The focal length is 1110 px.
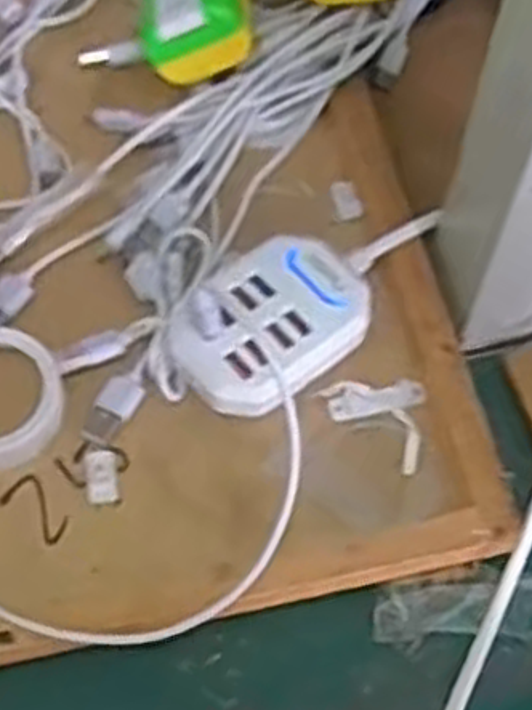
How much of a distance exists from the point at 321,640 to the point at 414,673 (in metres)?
0.034

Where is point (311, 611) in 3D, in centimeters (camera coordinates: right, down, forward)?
(1.6, 9.1, 38.7)

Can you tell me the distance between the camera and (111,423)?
0.407 meters

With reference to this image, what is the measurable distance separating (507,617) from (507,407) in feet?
0.277

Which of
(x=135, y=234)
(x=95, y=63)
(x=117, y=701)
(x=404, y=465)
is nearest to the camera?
(x=117, y=701)

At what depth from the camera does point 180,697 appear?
371 mm

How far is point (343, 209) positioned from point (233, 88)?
0.066 meters

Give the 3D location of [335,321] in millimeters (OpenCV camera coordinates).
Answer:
(25, -12, 406)

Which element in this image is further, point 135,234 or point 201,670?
point 135,234

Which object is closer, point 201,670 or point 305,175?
point 201,670

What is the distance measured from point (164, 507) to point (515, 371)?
0.479 feet

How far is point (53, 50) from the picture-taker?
19.78 inches

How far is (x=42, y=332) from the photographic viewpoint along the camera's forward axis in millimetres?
436

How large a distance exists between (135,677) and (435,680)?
0.104 metres

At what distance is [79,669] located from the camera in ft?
1.210

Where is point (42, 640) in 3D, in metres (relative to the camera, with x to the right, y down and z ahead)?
(-0.074, 0.094, 0.358)

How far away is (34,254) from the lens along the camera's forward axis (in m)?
0.446

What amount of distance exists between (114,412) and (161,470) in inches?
1.08

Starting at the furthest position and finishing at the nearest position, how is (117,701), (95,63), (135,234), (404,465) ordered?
(95,63), (135,234), (404,465), (117,701)

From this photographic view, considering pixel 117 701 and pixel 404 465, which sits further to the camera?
pixel 404 465

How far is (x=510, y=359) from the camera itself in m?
0.435

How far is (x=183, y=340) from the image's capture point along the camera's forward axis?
1.324 feet

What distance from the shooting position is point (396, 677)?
1.240ft
